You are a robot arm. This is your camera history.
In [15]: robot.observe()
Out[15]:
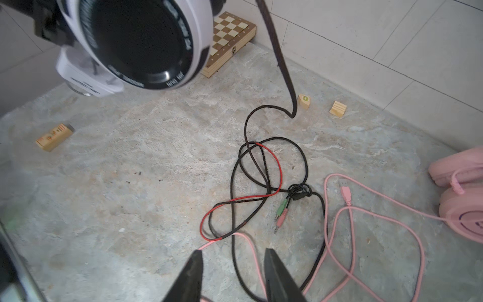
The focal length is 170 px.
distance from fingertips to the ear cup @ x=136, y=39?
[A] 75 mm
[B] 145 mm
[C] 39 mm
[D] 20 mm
[B] 145 mm
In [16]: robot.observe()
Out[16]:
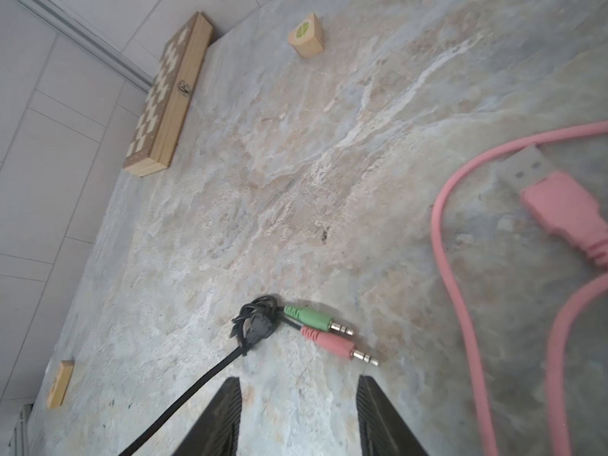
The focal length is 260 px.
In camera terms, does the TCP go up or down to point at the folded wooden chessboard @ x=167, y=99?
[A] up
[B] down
[A] up
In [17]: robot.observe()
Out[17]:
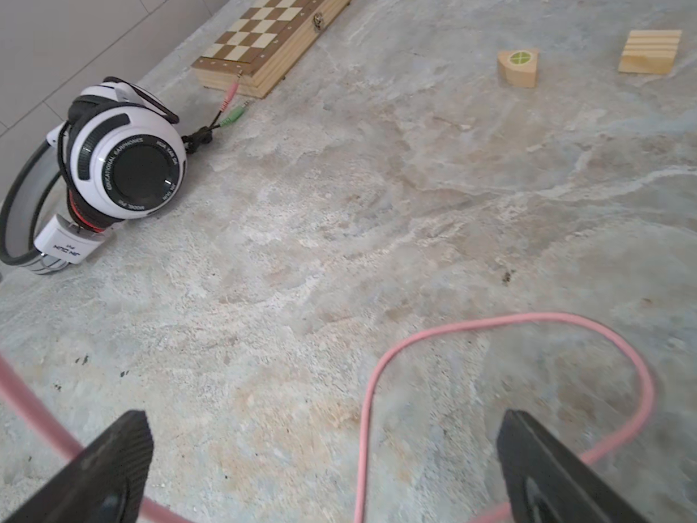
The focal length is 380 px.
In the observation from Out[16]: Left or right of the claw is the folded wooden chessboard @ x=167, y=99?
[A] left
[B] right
[A] left
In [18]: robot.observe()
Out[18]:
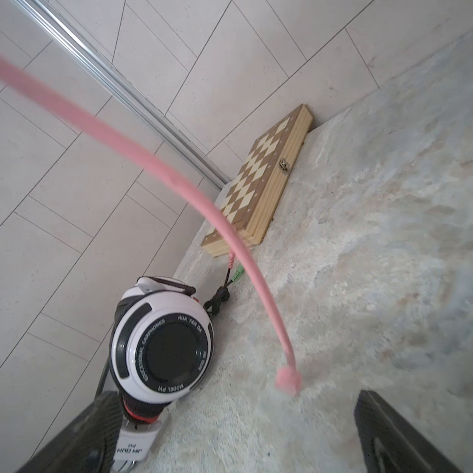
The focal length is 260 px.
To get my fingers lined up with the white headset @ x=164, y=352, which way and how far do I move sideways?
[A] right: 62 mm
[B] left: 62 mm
[B] left: 62 mm
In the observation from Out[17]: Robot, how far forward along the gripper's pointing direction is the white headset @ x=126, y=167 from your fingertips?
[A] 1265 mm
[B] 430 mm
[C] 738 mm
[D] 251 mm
[D] 251 mm
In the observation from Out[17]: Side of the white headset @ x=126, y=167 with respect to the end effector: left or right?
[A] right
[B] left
[B] left
